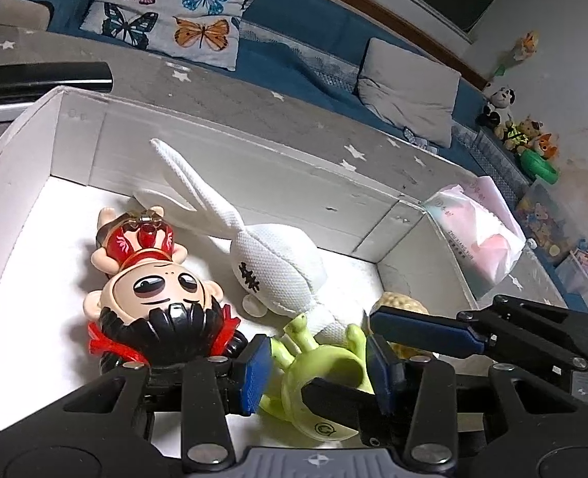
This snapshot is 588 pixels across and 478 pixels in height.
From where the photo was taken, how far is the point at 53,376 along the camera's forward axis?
0.144 m

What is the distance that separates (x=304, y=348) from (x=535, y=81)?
2652mm

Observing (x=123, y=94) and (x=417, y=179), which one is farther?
(x=417, y=179)

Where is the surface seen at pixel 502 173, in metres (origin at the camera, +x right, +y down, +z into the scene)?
(1.192, -0.385, 1.946)

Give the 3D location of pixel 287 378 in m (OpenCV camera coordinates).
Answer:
(-0.004, 0.065, 0.171)

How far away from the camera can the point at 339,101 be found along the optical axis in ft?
5.394

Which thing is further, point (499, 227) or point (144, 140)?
point (499, 227)

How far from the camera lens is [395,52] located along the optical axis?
1.721 m

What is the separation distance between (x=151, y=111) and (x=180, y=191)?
0.052 m

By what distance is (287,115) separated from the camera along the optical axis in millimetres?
460

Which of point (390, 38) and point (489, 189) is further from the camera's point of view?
point (390, 38)

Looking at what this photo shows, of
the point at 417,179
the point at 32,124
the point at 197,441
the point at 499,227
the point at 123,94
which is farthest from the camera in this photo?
the point at 417,179

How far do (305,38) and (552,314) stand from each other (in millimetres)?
1798

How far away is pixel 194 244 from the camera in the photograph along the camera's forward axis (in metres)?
0.242

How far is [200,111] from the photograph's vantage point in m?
0.370

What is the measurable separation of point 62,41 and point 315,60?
5.053 feet

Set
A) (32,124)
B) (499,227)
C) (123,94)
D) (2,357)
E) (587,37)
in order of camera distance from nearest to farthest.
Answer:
(2,357) → (32,124) → (123,94) → (499,227) → (587,37)

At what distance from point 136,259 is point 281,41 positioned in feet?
5.638

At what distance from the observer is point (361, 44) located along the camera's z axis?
1.750 metres

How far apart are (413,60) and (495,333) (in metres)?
1.927

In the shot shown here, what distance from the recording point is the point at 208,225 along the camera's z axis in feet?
0.719

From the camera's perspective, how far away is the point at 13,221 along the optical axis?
168 mm

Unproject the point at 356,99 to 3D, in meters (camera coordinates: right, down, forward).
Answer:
(0.301, -0.693, 1.789)
